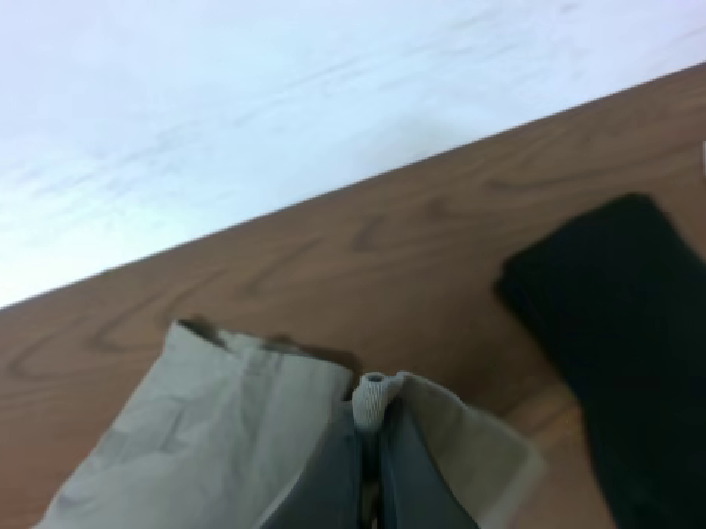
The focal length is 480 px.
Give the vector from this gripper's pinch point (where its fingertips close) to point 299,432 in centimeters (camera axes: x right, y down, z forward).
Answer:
(-5.2, 11.7, 33.6)

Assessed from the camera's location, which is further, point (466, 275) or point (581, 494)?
point (466, 275)

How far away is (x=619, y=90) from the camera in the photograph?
1.766ft

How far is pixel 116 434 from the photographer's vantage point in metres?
0.49

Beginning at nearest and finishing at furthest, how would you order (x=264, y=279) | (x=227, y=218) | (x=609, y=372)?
(x=609, y=372) → (x=264, y=279) → (x=227, y=218)

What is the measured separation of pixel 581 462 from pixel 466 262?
0.677 feet

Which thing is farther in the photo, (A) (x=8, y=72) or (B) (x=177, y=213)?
(B) (x=177, y=213)

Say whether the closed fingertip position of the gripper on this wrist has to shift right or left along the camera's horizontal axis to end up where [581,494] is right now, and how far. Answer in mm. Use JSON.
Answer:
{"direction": "right", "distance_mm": 167}

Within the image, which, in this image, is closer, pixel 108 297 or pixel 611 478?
pixel 611 478

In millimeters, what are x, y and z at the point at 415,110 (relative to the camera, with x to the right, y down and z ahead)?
(68, -167, 514)

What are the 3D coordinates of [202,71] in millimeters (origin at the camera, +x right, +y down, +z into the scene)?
(-137, -177, 440)

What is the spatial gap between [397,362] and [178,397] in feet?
0.75

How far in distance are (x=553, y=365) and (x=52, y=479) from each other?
19.71 inches

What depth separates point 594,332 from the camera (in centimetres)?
39.3

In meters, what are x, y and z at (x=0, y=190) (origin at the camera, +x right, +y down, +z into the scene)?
(-0.363, -0.077, 0.504)

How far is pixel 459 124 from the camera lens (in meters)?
0.54

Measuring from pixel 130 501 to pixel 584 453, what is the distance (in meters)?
0.40

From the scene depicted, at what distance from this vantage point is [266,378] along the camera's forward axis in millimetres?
471

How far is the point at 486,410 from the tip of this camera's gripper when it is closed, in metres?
0.34

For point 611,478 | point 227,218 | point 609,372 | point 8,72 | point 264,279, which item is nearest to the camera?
point 611,478

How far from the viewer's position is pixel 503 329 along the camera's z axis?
0.43 metres

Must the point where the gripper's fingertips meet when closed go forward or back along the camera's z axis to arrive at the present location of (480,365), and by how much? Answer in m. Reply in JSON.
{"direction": "forward", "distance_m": 0.326}

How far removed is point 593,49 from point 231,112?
0.38 m

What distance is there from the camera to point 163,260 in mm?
609

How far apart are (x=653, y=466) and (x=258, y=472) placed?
0.31 metres

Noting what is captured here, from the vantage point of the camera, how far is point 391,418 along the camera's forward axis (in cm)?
8.4

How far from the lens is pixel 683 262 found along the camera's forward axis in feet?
1.32
